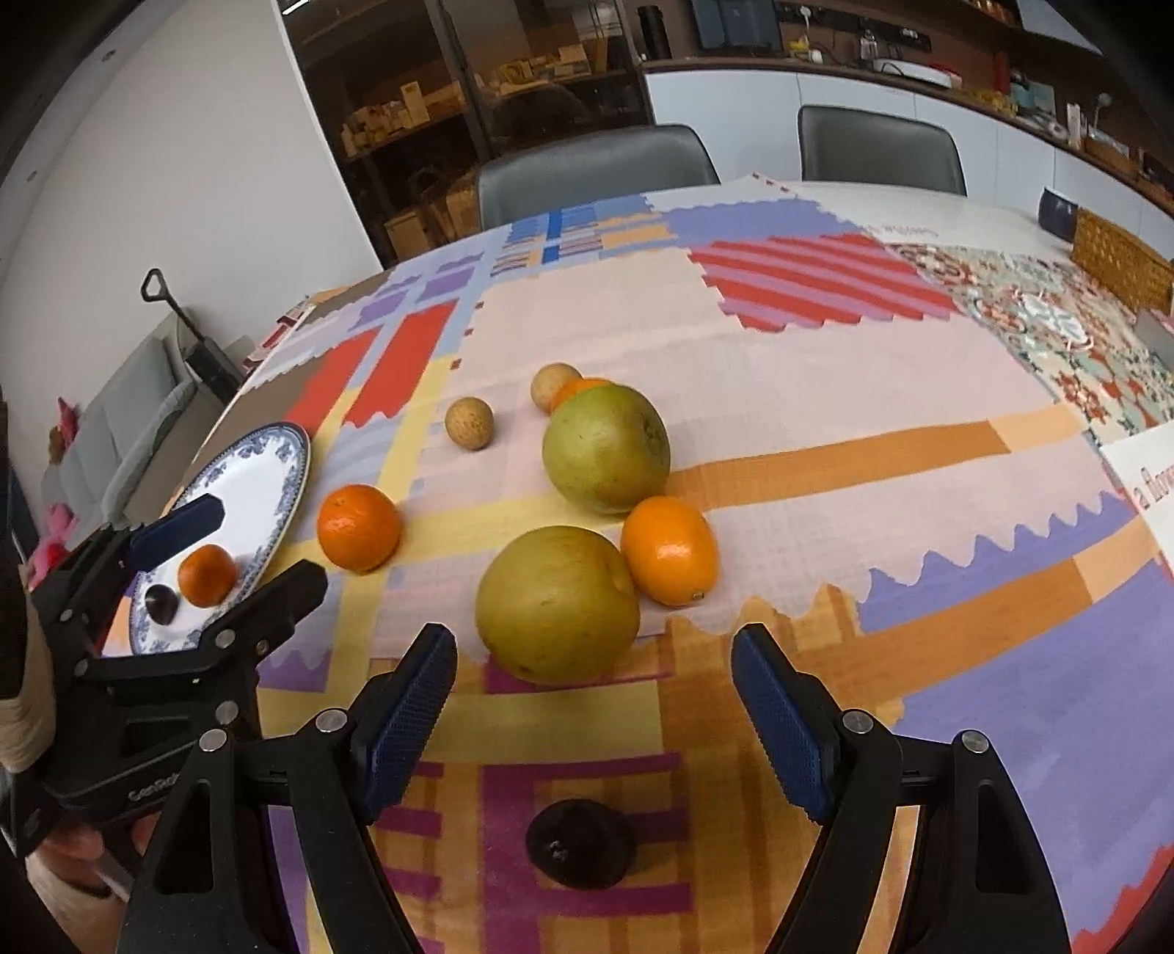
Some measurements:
- With 12 o'clock as straight ahead, which is closer to the direction of the blue-and-white plate at column 258, row 478 for a viewer at the camera looking where it looks: 9 o'clock or 3 o'clock?
- 9 o'clock.
- Suppose the photo is turned upside down. Does the large yellow-green fruit at column 556, row 597 end up nearer the top than the dark fruit at column 580, row 842?
- No.
- A caption banner slides in from one edge of the photo. From which edge, bottom or top, must it come to cover the dark fruit at column 580, row 842 before the large yellow-green fruit at column 556, row 597?
- Bottom.
- Which side of the blue-and-white plate at column 258, row 478 would you tap to send it away from the middle of the picture, right or left?
- Right.
